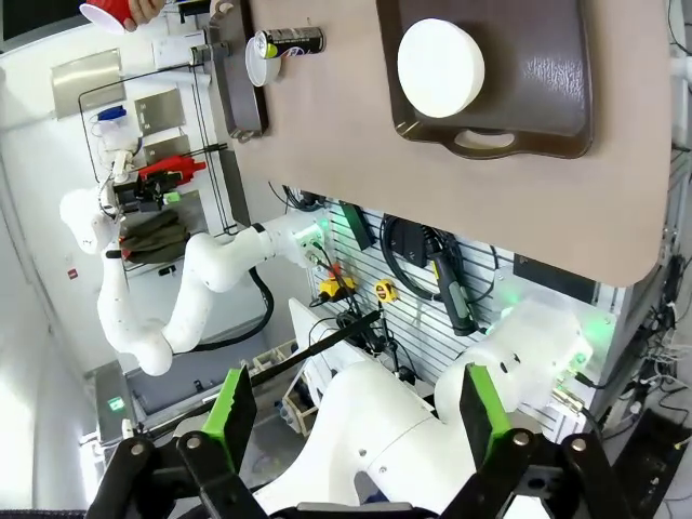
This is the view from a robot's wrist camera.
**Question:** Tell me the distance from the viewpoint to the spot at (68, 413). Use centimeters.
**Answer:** 341.2cm.

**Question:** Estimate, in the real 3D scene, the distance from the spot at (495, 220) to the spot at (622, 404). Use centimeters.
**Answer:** 105.4cm.

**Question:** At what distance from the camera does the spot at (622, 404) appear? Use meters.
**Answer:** 1.036m.

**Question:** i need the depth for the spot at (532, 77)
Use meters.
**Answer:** 0.344m.

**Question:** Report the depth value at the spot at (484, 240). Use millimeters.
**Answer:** 494mm.

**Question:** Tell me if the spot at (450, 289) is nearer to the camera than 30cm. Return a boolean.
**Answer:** False

